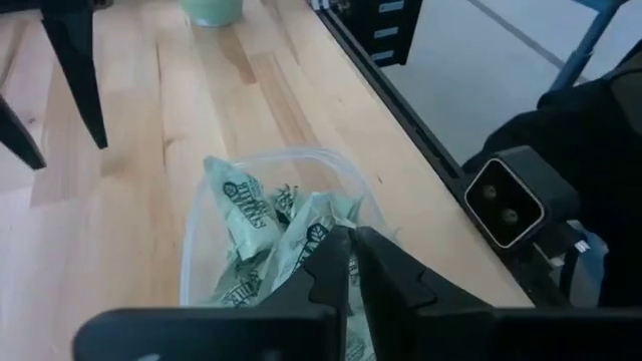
viewer distance to point 487,204 = 19 cm
depth reading for point 496,200 = 19 cm
estimated depth of point 592,293 = 19 cm
point 246,137 camera distance = 26 cm
